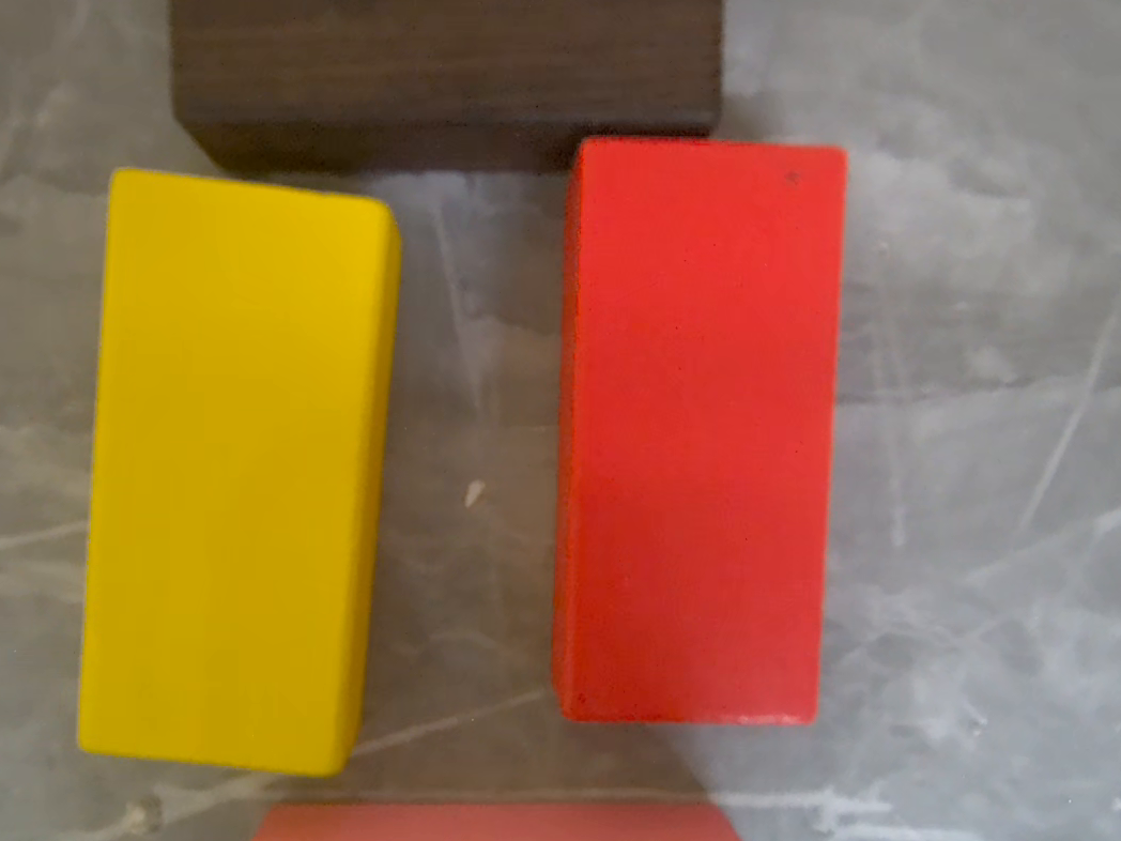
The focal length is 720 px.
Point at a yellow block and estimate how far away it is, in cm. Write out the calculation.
Pixel: (254, 276)
Edge pixels: (93, 462), (378, 486)
Size in pixels = sqrt((378 - 93)^2 + (486 - 462)^2) = 286 px
Real size ≈ 3.1 cm
Depth = focal length * real size / size in pixels = 720 * 3.1 / 286 = 7.8 cm
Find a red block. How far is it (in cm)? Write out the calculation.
Pixel: (703, 240)
Edge pixels: (562, 427), (830, 440)
Size in pixels = sqrt((830 - 562)^2 + (440 - 427)^2) = 268 px
Real size ≈ 3.0 cm
Depth = focal length * real size / size in pixels = 720 * 3.0 / 268 = 8.1 cm
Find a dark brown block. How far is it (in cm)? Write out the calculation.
Pixel: (388, 31)
Edge pixels: (172, 33), (720, 33)
Size in pixels = 720 - 172 = 548 px
Real size ≈ 5.8 cm
Depth = focal length * real size / size in pixels = 720 * 5.8 / 548 = 7.6 cm
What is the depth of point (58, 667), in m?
0.10
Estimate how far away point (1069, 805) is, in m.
0.10
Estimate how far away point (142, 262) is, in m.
0.08
